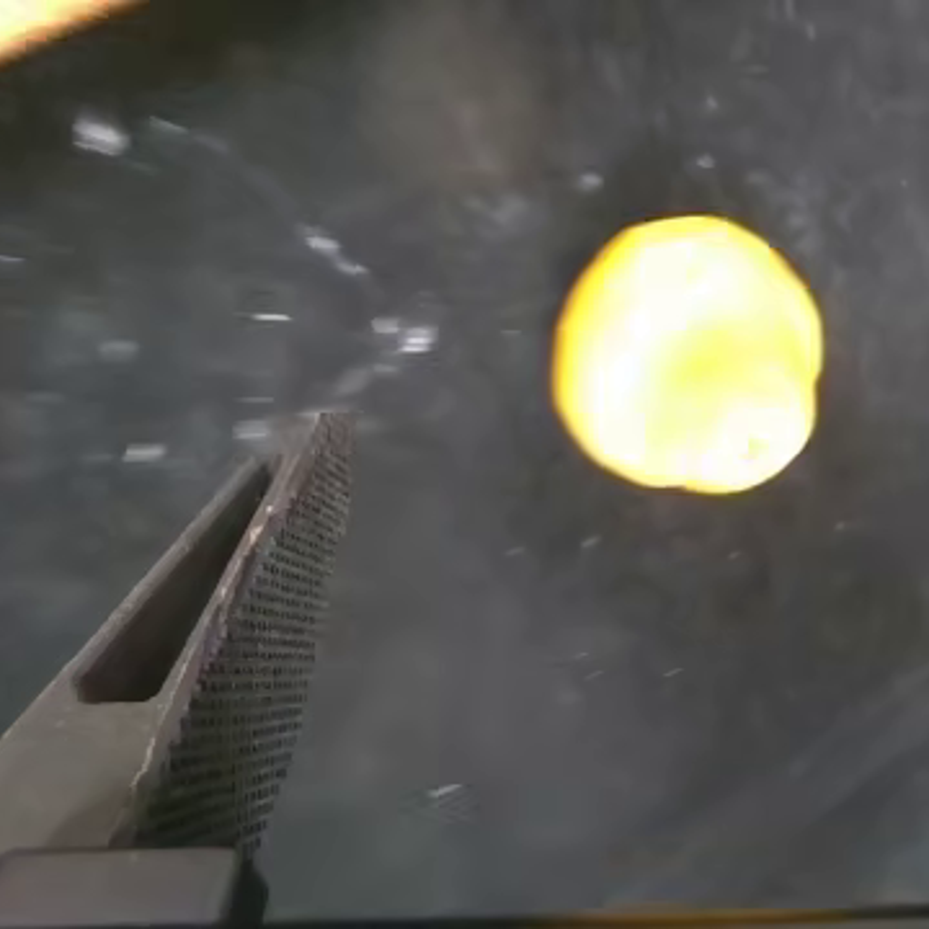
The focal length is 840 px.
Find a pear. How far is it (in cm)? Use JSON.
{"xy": [687, 354], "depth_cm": 20.4}
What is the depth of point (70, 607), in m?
0.227
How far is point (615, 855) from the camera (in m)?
0.301
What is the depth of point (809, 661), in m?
0.305
